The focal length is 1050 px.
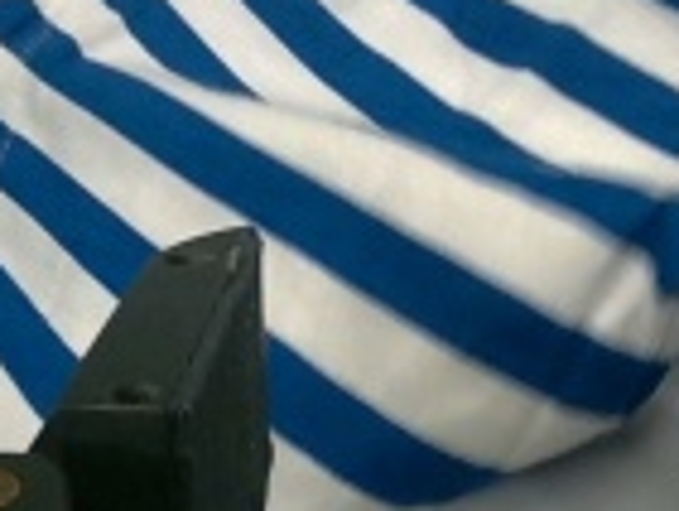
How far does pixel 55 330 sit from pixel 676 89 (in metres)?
0.093

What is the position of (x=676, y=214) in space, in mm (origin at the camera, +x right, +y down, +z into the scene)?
(38, -5, 115)

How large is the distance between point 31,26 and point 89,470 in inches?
5.21

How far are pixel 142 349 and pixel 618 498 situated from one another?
6.7 cm

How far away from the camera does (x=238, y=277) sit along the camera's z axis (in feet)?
0.318

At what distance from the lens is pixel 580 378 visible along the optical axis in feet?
0.367

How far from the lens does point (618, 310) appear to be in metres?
0.110

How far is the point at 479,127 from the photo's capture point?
146 millimetres

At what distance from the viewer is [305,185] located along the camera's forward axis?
0.135 metres

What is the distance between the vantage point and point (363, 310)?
0.123m

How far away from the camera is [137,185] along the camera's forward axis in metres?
0.157

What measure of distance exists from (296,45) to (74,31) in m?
0.041

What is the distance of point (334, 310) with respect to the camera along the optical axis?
12.5cm

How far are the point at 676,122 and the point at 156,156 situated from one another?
0.073m

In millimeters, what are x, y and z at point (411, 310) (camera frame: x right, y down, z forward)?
(8, 6, 119)

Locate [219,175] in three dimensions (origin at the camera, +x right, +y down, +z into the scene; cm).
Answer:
(-1.6, -1.1, 14.6)

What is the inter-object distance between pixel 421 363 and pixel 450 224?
16mm

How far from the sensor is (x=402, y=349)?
0.388 ft

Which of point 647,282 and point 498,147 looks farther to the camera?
point 498,147
